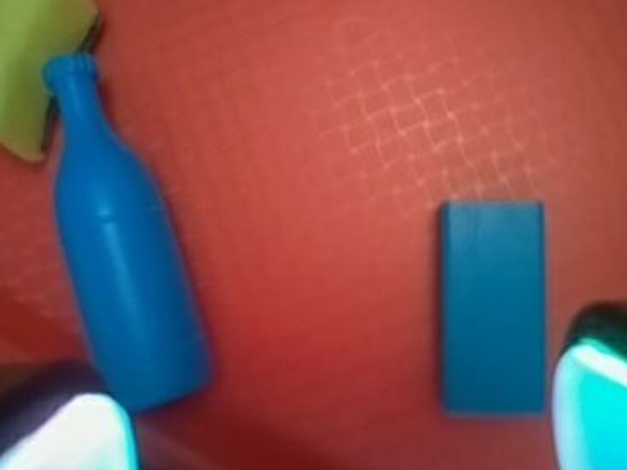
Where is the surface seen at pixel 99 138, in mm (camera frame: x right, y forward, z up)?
(-66, 173, 29)

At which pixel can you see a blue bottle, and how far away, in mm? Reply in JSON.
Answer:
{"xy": [121, 246], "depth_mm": 167}

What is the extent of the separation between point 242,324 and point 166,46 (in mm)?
99

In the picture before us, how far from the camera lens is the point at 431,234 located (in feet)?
0.602

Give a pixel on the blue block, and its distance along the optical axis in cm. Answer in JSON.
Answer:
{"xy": [491, 307], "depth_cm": 16.8}

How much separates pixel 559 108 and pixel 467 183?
40mm

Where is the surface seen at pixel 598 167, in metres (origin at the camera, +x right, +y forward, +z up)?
(0.094, 0.178, 0.022)

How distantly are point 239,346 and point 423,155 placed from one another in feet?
0.286

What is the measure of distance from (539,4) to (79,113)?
0.511 ft

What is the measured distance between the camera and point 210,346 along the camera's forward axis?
0.187 m

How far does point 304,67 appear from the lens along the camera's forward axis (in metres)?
0.189

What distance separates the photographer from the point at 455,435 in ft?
0.586

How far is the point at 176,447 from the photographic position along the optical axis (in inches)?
6.88

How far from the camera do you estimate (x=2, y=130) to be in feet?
0.589

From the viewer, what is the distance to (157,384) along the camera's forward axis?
0.552 ft

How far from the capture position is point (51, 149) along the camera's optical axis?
0.197 metres
